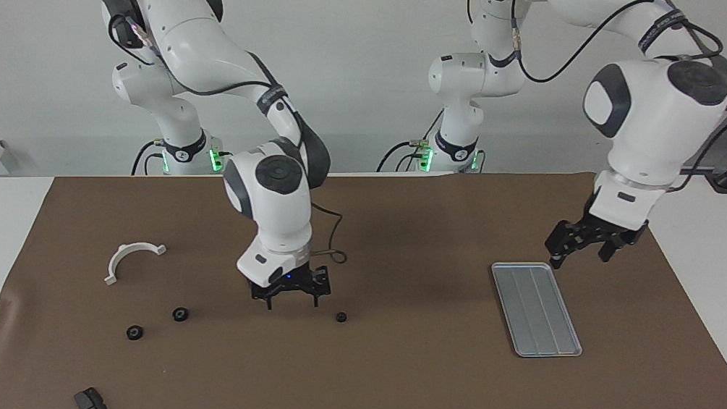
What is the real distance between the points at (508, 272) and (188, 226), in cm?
79.8
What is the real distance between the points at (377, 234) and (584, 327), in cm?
51.2
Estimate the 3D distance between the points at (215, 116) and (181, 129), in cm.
64.2
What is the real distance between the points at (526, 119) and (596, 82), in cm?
140.8
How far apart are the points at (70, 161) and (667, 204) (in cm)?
220.4
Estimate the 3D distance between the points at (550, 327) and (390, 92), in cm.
115.5
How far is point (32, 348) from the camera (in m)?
0.926
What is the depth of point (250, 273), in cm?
71.4
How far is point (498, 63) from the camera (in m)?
1.079
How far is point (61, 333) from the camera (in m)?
0.948
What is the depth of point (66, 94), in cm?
169.5
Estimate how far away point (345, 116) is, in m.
1.849
